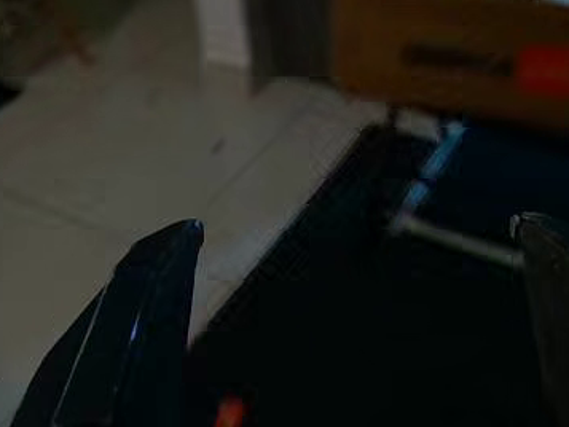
1. How much distance separates the camera from point (400,258)? I need it in centimeters. Format: JSON
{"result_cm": 115.6}
2. How much distance separates the camera from point (380,7)? I need it in centimeters. Format: JSON
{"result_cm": 76.1}
3. How much distance separates the camera from point (478,86)? I need it in centimeters. Format: JSON
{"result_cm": 78.1}
4. How much distance separates the camera from point (415,69)? I need it in centimeters. Format: JSON
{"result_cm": 79.8}
5. How much distance separates the camera from point (413,231)? I need it in centimeters. Format: JSON
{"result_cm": 119.8}
6. How much distance separates the camera from point (426,90)? I need it in centimeters. Format: JSON
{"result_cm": 81.2}
7. depth from camera for point (314,191)
I need it in centimeters. Format: JSON
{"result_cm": 129.9}
8. Give an estimate of the distance between point (426,90) and point (478,86). I need it in centimeters. Format: JSON
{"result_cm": 6.6}
